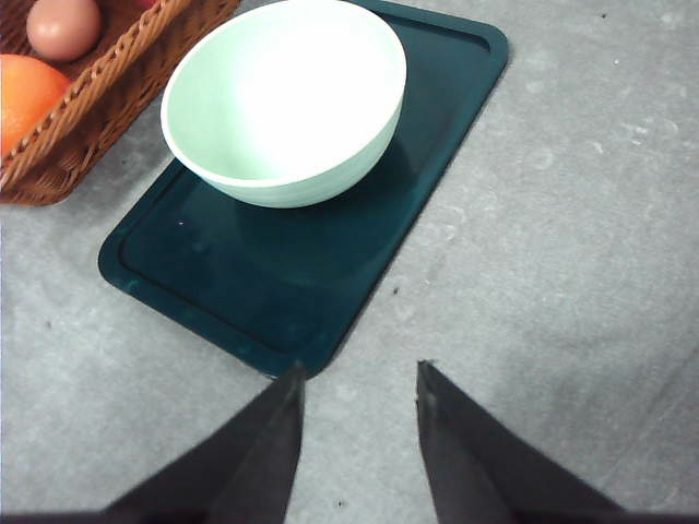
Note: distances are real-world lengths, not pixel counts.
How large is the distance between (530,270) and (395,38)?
0.457ft

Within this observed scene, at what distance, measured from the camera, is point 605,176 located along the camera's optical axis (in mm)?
276

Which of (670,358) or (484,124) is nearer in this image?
(670,358)

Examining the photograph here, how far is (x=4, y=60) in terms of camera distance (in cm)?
30.6

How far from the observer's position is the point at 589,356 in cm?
23.5

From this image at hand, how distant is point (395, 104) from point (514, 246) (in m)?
0.10

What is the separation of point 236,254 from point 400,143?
4.74 inches

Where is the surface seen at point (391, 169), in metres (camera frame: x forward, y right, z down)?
(0.298, 0.020, -0.055)

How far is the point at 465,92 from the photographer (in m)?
0.31

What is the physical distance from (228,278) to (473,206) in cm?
14.5

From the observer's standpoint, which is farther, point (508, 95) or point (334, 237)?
point (508, 95)

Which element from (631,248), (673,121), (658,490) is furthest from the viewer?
(673,121)

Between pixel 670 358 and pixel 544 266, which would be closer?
pixel 670 358

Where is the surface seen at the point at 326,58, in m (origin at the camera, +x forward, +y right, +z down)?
(0.304, -0.020, -0.124)

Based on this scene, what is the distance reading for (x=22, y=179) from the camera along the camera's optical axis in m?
0.29

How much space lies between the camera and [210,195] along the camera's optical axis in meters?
0.31

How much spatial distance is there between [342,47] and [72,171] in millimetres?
192

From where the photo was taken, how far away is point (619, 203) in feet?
0.88

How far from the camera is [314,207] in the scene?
0.29 meters

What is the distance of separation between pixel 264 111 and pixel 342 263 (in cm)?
11.6

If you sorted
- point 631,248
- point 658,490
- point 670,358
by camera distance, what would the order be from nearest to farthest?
point 658,490 → point 670,358 → point 631,248

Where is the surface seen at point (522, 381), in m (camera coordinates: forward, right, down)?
(0.235, 0.077, 0.057)

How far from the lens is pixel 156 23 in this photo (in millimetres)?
305
